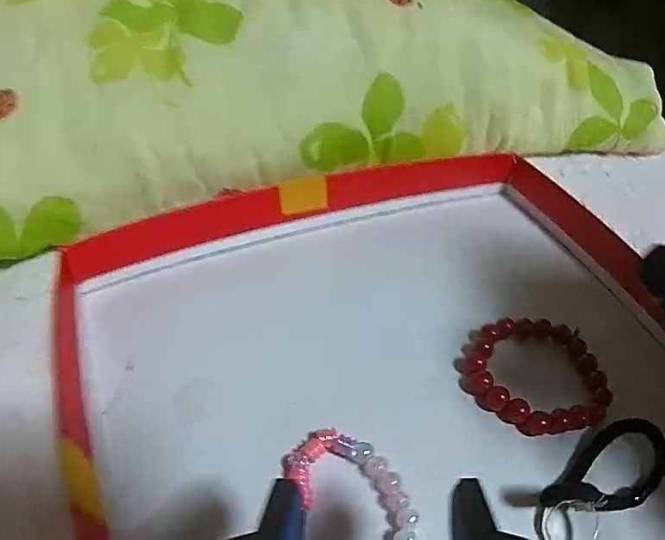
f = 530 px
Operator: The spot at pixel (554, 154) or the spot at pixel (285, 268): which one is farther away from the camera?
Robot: The spot at pixel (554, 154).
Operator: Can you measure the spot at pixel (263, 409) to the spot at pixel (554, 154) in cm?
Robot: 33.1 centimetres.
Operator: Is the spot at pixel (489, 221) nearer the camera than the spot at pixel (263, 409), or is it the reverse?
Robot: The spot at pixel (263, 409).
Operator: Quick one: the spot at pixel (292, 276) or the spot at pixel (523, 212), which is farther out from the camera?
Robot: The spot at pixel (523, 212).
